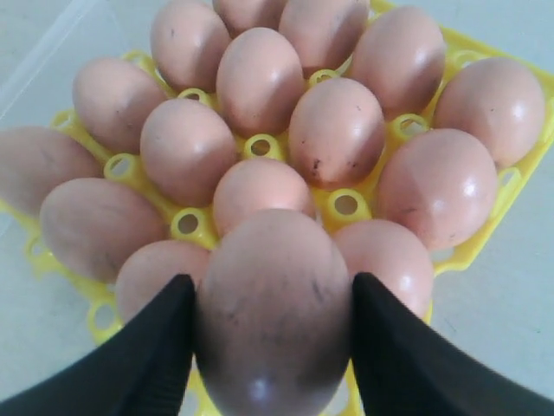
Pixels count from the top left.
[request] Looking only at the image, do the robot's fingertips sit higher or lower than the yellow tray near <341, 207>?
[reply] Lower
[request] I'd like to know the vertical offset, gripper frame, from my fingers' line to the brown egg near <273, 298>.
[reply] Up: 18 millimeters
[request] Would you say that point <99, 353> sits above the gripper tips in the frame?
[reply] No
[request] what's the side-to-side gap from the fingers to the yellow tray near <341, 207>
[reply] Right: 30 millimeters
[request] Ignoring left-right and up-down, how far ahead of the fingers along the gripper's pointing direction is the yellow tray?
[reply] 68 millimeters
